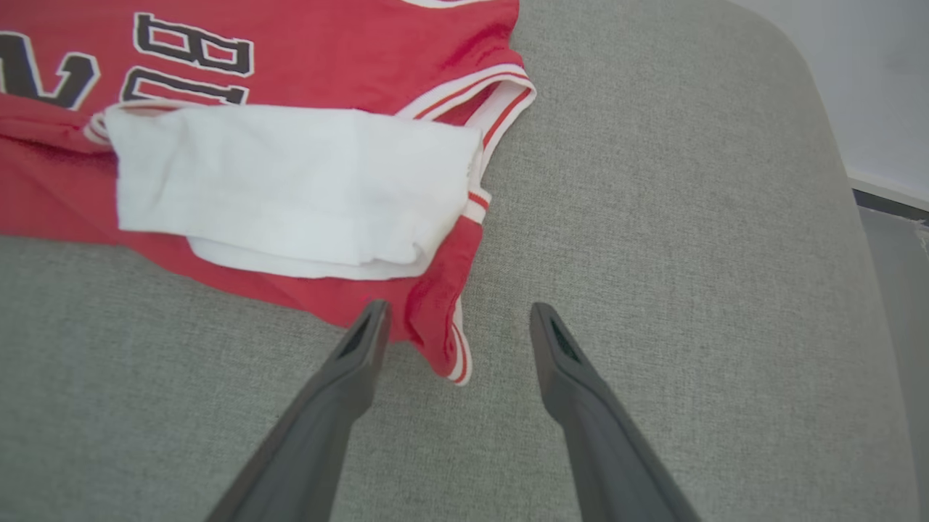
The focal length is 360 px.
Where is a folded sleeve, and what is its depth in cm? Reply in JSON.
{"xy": [289, 180], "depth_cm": 12.2}
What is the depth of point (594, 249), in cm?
17.8
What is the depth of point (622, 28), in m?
0.25
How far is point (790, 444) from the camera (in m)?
0.17
